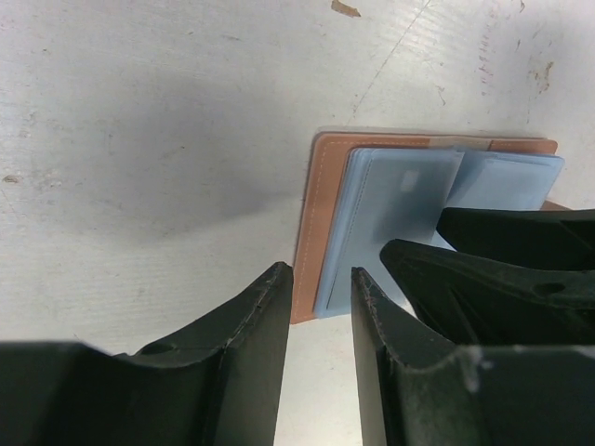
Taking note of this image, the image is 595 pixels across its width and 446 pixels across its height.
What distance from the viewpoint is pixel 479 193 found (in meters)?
0.216

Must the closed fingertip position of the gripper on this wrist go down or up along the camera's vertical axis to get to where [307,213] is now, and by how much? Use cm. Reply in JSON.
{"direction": "up", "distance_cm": 2.3}

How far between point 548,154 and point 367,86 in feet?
0.461

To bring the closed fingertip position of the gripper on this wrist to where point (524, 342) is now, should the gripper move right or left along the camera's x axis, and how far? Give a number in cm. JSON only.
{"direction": "right", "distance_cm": 7.1}

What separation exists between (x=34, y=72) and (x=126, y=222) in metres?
0.055

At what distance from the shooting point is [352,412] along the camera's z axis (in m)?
0.300

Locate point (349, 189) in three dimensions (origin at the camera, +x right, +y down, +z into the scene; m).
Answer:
(0.024, -0.016, 0.185)

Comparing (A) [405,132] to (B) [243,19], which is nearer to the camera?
(B) [243,19]

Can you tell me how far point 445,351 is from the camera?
0.229 ft

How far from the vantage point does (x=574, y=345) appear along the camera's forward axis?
0.119 m

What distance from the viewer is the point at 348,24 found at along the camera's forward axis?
14.8 cm

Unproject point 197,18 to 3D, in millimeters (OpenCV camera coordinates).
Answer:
(-31, -64, 129)

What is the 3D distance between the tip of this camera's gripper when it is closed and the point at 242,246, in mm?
46

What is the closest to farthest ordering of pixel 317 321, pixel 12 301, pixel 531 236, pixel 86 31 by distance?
pixel 86 31, pixel 12 301, pixel 531 236, pixel 317 321

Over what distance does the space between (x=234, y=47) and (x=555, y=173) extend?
0.669ft

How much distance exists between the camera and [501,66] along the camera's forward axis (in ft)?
0.612

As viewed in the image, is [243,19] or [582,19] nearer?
[243,19]

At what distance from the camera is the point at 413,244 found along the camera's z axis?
175 millimetres

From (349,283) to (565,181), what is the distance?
0.568ft

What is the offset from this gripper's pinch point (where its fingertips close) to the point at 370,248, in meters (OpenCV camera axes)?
(0.030, -0.005, 0.058)

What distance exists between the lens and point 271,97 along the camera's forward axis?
0.151m

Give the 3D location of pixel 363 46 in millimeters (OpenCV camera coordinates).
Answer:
(26, -68, 154)

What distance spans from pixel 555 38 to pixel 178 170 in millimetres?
192

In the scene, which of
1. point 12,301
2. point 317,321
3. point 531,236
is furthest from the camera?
point 317,321

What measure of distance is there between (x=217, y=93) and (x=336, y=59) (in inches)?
1.85

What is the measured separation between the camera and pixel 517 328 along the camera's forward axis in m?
0.134

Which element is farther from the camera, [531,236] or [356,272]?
[531,236]
